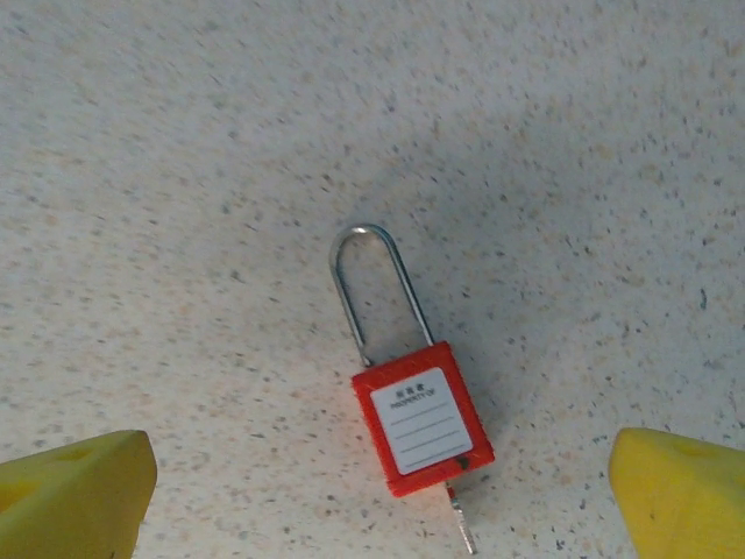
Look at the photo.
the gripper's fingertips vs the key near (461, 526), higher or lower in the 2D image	Higher
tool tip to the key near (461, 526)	4 inches
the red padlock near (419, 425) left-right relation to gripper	Right
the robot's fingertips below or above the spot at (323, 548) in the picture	Above
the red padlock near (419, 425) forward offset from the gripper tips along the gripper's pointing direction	2 inches
